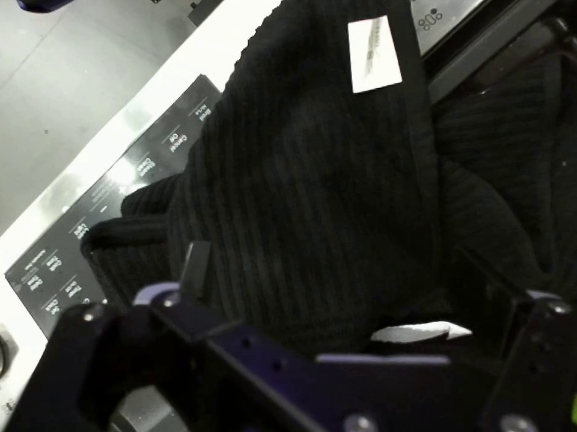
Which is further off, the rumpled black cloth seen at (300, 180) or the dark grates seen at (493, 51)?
The dark grates.

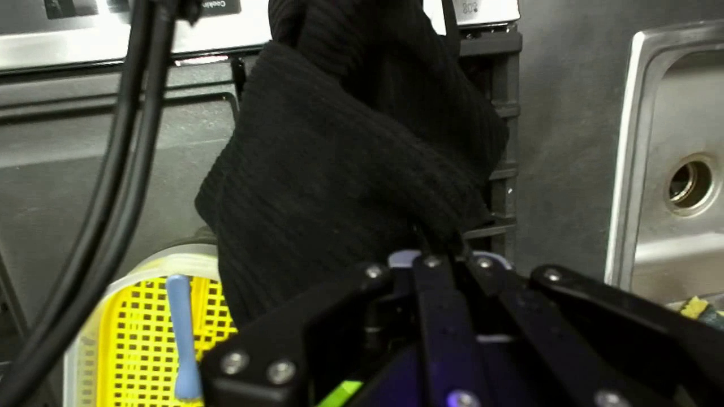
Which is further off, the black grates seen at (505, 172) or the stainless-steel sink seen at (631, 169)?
The stainless-steel sink.

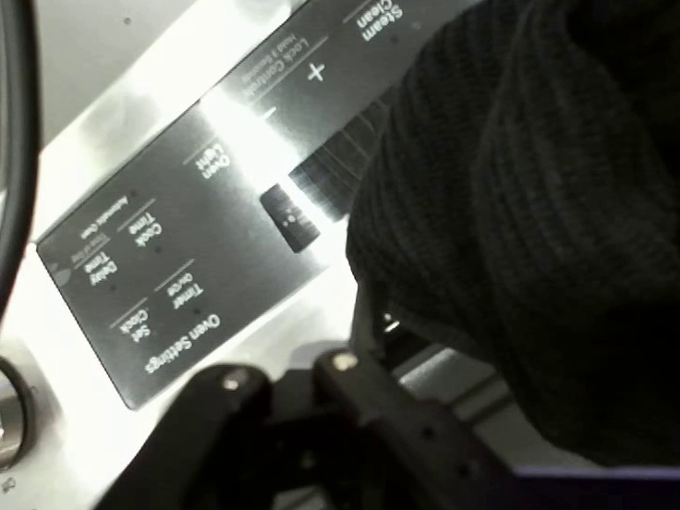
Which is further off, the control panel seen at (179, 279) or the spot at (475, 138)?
The control panel seen at (179, 279).

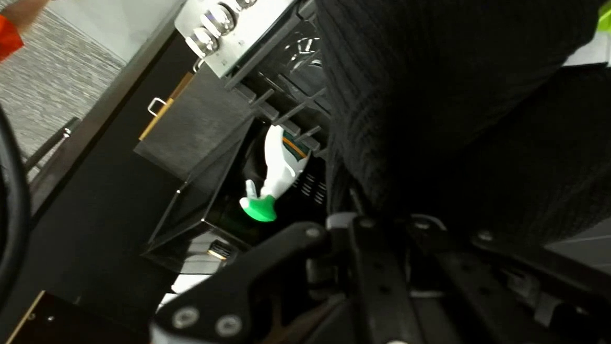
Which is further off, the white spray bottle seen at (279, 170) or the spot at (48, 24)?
The spot at (48, 24).

